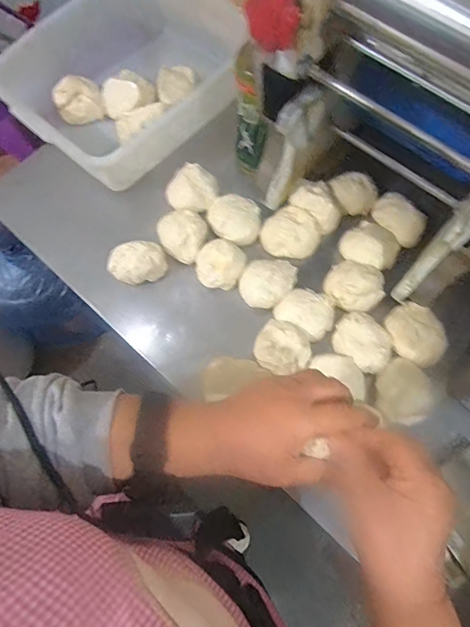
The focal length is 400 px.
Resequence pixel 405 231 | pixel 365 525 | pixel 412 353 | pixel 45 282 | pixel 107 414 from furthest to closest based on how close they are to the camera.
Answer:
pixel 45 282
pixel 405 231
pixel 412 353
pixel 107 414
pixel 365 525

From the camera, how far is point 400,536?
26.1 centimetres

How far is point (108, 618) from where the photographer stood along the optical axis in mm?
189

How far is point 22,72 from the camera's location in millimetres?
591

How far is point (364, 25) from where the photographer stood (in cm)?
33.2

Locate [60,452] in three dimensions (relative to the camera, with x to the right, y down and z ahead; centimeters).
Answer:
(-12.5, 9.9, 28.6)

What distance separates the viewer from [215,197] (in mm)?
580

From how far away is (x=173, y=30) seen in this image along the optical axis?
70.6cm

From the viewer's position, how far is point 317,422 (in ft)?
1.012

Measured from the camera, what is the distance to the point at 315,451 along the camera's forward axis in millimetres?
318

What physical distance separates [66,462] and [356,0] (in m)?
0.418

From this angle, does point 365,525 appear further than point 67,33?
No

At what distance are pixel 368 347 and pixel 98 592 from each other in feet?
1.262

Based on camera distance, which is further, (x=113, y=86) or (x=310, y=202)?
(x=113, y=86)

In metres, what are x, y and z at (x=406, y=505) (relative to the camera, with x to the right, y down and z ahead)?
(0.114, 0.128, 0.265)

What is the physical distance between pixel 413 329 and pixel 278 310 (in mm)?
168

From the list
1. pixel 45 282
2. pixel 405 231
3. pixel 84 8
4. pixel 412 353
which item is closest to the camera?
pixel 412 353

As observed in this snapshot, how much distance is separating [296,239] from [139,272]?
0.213 meters

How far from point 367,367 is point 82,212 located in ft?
1.629

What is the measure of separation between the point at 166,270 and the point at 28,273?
2.027 ft

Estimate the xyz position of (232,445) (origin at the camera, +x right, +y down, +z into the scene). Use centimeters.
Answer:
(-0.2, 10.0, 30.0)

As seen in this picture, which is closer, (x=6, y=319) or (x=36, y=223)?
(x=36, y=223)

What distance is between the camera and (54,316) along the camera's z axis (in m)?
1.105
